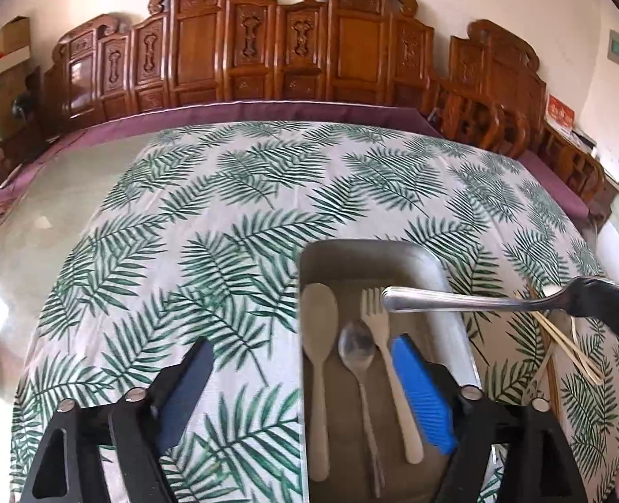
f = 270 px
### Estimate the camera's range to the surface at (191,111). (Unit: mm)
Looks like 920 millimeters.

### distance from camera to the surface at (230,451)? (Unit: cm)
Roughly 14.9 centimeters from the viewpoint.

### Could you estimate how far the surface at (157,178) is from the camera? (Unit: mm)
Looks like 375 millimeters.

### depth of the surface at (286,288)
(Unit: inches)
9.9 inches, roughly.

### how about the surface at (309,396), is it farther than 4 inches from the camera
Yes.

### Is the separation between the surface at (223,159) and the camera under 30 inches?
Yes.

